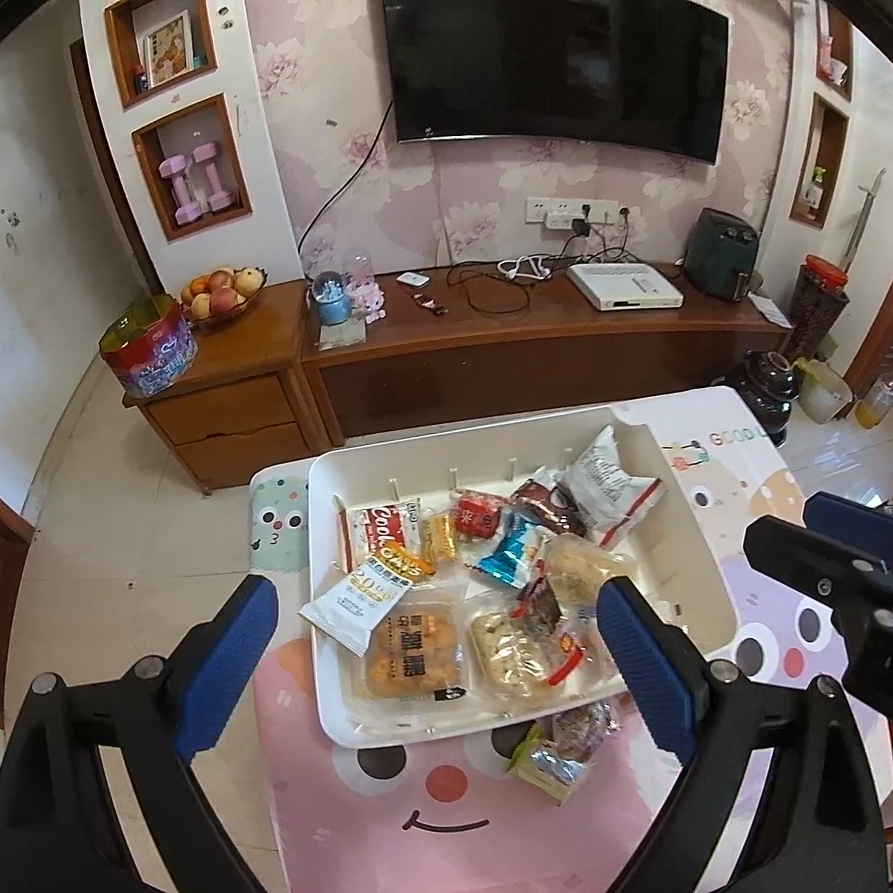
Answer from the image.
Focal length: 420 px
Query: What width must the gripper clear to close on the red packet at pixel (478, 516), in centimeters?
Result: 4.4 cm
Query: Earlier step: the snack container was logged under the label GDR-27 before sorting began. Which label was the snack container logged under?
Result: GDR-27
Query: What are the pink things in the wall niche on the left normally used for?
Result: Exercise and strength training
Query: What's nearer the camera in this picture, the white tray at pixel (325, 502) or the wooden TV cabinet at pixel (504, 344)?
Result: The white tray
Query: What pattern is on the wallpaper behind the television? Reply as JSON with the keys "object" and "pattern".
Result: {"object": "wallpaper", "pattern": "large flowers"}
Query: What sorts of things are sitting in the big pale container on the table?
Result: Wrapped snacks and packaged baked goods
